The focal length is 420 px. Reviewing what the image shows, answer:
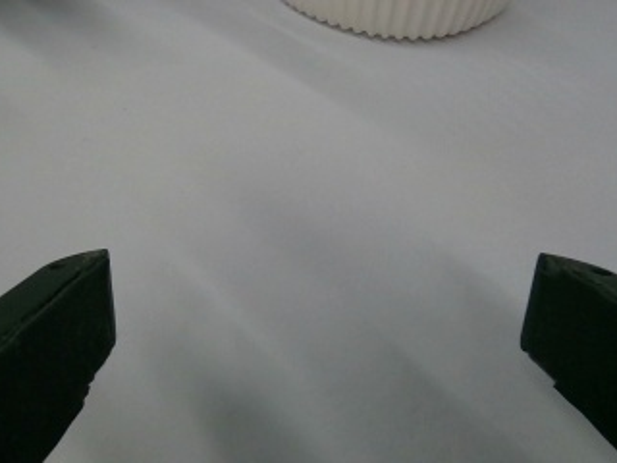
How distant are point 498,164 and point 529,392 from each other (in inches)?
3.41

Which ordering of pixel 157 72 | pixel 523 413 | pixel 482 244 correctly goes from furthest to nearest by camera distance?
pixel 157 72
pixel 482 244
pixel 523 413

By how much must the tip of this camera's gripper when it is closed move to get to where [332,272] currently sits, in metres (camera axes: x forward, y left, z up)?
(0.026, -0.008, -0.007)

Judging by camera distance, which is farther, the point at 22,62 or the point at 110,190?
the point at 22,62

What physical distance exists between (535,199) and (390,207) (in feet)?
0.172

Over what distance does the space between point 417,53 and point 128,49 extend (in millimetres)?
149

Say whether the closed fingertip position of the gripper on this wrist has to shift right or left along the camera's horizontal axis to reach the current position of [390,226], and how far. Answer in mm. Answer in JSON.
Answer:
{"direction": "right", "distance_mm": 29}

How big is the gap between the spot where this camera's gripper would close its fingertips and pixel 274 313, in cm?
2.8

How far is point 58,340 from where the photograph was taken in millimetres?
66

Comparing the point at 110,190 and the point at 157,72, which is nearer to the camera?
the point at 110,190

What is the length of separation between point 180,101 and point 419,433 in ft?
0.535

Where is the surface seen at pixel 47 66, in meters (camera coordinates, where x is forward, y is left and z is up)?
(0.206, 0.135, 0.086)

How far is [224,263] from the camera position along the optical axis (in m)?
0.140

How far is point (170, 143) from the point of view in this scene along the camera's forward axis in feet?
0.569

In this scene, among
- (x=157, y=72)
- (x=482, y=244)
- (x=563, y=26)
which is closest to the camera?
(x=482, y=244)

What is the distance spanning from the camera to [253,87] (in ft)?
0.639

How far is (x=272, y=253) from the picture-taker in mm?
143

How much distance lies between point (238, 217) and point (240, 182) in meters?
0.017

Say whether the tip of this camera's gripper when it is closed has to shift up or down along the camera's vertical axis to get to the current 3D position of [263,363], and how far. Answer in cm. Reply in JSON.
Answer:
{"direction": "down", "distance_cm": 3.2}

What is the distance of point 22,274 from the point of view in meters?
0.135

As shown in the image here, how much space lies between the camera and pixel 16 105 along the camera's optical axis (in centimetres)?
18.8

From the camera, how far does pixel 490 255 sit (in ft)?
0.472

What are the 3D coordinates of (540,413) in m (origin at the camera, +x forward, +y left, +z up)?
(0.115, -0.061, -0.048)

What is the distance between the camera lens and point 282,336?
0.126m

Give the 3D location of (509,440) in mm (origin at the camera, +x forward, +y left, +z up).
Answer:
(111, -51, -54)

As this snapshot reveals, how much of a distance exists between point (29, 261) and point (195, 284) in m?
0.061

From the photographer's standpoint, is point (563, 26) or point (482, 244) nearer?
point (482, 244)
